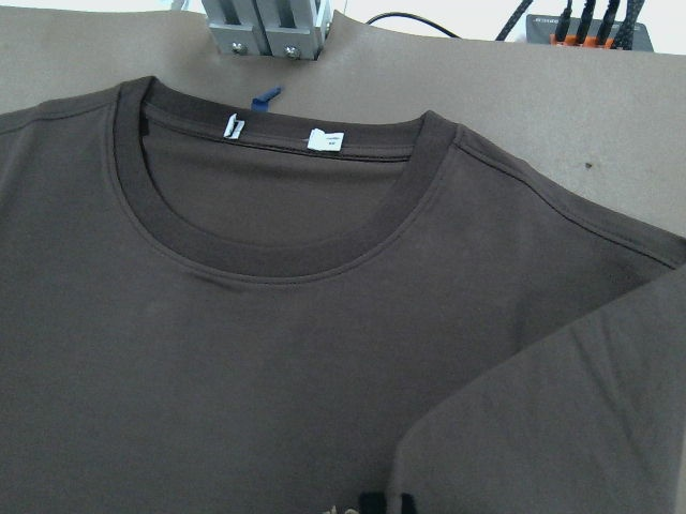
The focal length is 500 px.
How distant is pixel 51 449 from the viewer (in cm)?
23.3

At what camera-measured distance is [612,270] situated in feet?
0.80

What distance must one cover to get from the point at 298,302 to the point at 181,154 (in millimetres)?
113

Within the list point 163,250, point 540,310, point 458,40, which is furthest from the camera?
point 458,40

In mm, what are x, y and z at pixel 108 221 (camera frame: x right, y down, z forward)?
(-130, -19, 273)

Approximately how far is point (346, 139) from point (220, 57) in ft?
0.33

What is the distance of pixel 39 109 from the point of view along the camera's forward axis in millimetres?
302

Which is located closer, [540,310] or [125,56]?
[540,310]

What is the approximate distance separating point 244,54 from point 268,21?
0.03m

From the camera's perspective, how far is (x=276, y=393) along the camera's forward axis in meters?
0.23

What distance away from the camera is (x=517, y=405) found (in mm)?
220

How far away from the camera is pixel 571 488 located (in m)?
0.21

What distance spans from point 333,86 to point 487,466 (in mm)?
217

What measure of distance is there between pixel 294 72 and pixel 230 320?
0.15 m

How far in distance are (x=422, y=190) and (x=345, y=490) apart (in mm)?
152

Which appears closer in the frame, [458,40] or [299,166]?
[299,166]

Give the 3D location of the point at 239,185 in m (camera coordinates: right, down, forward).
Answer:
(-0.058, -0.039, 0.276)

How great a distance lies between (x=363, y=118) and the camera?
284 millimetres

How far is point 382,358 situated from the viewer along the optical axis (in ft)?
0.78

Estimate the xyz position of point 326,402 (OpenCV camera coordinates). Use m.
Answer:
(-0.008, 0.069, 0.232)

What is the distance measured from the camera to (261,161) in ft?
0.92

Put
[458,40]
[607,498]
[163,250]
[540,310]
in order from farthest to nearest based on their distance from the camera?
[458,40] > [163,250] > [540,310] > [607,498]

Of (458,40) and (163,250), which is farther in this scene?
(458,40)
